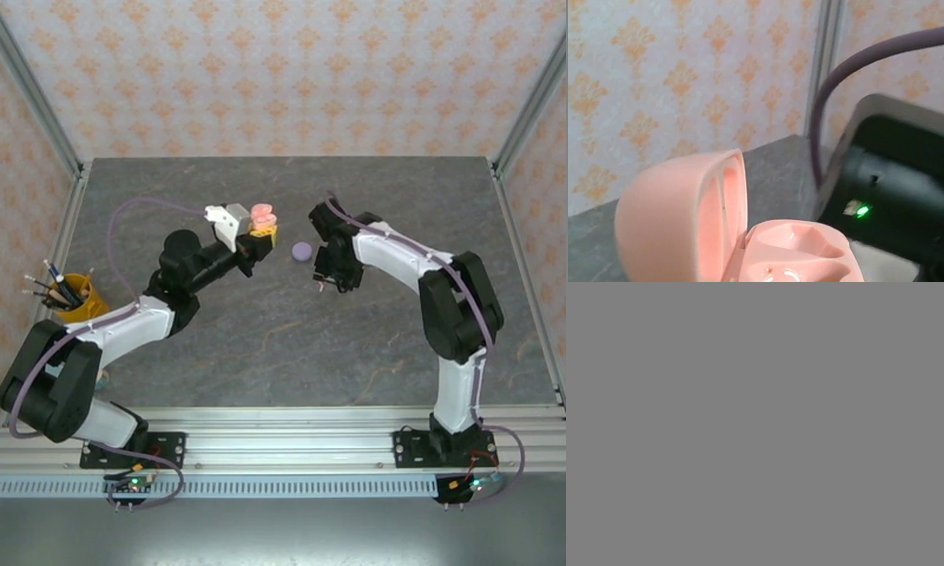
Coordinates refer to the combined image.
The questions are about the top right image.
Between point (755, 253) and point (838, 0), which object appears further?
point (838, 0)

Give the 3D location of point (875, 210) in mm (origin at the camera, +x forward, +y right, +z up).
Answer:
(158, 51, -30)

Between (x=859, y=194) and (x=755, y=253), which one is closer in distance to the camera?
(x=755, y=253)

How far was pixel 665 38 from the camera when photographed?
542 mm

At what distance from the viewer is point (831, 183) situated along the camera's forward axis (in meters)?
0.167

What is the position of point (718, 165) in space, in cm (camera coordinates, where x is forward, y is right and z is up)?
(6.5, -0.6, -0.4)

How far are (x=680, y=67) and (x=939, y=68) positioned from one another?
1.465ft

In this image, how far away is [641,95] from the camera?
21.36 inches

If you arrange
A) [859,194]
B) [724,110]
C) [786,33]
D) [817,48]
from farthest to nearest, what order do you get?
[817,48] → [786,33] → [724,110] → [859,194]

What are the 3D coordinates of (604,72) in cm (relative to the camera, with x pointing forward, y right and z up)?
(49.5, -18.8, 8.5)

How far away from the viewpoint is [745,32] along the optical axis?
0.646 m

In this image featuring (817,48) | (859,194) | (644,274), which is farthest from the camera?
(817,48)

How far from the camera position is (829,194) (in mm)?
164

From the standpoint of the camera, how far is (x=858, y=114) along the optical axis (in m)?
0.170

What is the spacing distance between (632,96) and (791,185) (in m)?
0.283

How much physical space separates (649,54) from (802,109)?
0.399 metres

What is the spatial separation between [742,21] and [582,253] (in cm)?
41.3

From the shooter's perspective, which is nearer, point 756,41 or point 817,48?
point 756,41

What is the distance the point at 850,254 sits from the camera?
68 millimetres

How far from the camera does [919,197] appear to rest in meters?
0.154

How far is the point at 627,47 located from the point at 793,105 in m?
0.397

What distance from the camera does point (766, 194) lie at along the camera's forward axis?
60.5 cm

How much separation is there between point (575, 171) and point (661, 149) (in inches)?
5.03
